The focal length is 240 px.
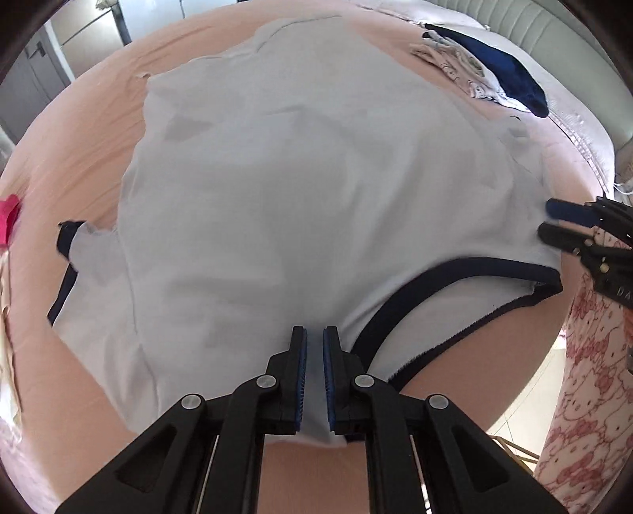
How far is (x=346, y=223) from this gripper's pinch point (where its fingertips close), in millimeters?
63

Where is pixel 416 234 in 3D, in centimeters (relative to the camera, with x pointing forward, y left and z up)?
(12.9, -5.9, 2.0)

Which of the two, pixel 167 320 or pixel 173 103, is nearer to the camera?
pixel 167 320

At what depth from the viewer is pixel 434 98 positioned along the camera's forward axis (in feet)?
0.533

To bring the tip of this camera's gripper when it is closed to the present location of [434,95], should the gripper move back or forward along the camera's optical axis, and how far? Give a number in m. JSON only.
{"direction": "forward", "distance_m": 0.034}

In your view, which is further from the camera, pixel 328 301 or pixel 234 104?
pixel 234 104

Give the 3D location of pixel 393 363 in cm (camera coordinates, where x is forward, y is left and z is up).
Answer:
(11.3, -4.1, -4.8)

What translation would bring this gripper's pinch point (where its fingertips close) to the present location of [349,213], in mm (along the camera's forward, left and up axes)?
(3, -21, 66)

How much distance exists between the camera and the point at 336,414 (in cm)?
6.9

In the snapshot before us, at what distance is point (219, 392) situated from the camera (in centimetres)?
10.7

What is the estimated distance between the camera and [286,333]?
0.120m

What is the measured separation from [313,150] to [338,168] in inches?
0.83

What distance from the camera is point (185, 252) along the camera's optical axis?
0.405ft

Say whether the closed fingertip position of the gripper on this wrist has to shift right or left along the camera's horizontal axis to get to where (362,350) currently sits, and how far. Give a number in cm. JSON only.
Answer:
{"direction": "right", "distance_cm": 2.5}

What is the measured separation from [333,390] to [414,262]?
8.3 cm

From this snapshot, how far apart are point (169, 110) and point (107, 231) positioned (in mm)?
124

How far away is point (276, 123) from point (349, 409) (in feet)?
0.575

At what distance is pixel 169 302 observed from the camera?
0.385 ft

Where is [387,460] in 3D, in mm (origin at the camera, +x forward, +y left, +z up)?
(46, -19, -49)

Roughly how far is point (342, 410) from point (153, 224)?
0.472ft

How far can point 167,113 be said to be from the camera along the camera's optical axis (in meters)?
0.157

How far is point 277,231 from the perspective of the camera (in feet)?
0.427

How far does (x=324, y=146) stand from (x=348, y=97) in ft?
0.226

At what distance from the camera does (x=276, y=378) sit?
80mm
